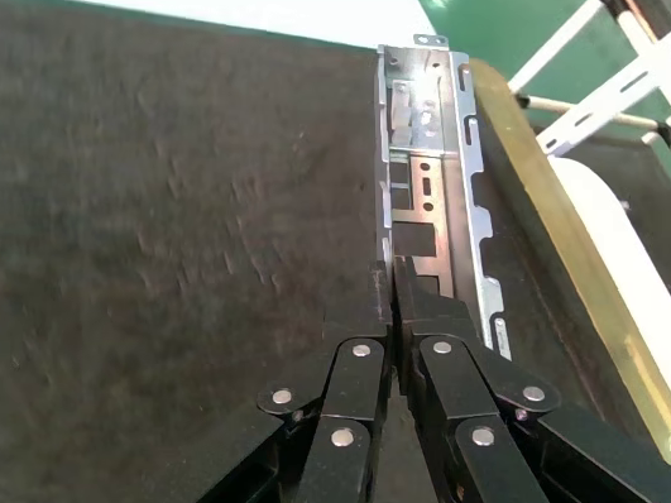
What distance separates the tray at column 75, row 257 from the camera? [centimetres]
19
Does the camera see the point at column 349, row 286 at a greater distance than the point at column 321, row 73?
No.
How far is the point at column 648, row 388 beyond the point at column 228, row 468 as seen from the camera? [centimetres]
22
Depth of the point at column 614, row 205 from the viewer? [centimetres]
48
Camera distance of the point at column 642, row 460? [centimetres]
9
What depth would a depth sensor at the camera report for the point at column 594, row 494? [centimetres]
9
